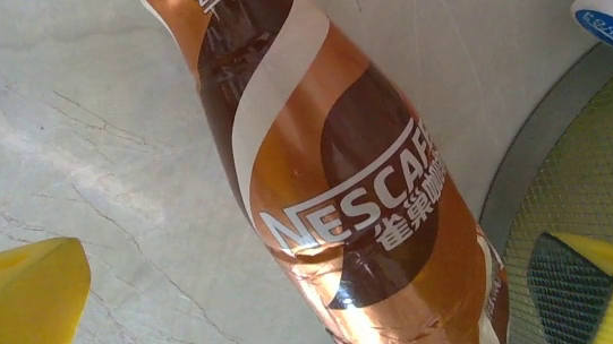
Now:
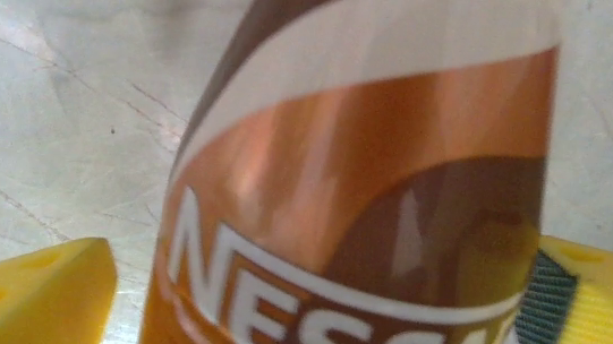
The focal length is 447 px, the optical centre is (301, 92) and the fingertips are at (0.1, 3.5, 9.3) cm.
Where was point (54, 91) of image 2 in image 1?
out of view
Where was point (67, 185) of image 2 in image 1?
[10, 173]
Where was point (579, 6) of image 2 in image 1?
[354, 11]
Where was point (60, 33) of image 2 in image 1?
out of view
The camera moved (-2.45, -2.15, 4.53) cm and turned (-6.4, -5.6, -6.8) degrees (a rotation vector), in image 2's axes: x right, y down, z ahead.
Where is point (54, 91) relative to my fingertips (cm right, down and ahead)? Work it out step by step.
Same point in image 1: out of view, so can't triangulate
Depth: about 9.0 cm
Right of the camera = (x - centre x) * depth / focal length = (54 - 301) * 9.0 / 447 = -5.0 cm
Down from the camera = (y - centre y) * depth / focal length = (91 - 92) * 9.0 / 447 = 0.0 cm
Offset = (right, down, depth) - fingertips = (-5.0, 0.0, 9.0) - (0.1, 3.5, 9.3) = (-5.1, -3.5, -0.3) cm
Between the fingers? no
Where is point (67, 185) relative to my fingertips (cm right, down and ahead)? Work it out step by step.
Same point in image 1: (10, 173)
Lens distortion: small
Without the rotation = (10, 173) rotated by (6.4, 5.6, 6.8) degrees = (67, 89)
Disparity in y = 89 - 185 = -96 px
Pixels from centre = 89 - 92 = -3 px
Depth = (focal length * move down - pixels from centre * move ahead) / disparity = (447 * (-2.15) - (-3) * 4.53) / (-96) = (-961.05 - (-13.59)) / (-96) = -947.46 / (-96) = 9.9 cm
Right of the camera = (x - centre x) * depth / focal length = (67 - 301) * 9.9 / 447 = -5.2 cm
Down from the camera = (y - centre y) * depth / focal length = (185 - 92) * 9.9 / 447 = 2.1 cm
Offset = (right, down, depth) - fingertips = (-5.2, 2.1, 9.9) - (0.1, 3.5, 9.3) = (-5.3, -1.4, 0.6) cm
Between the fingers? no
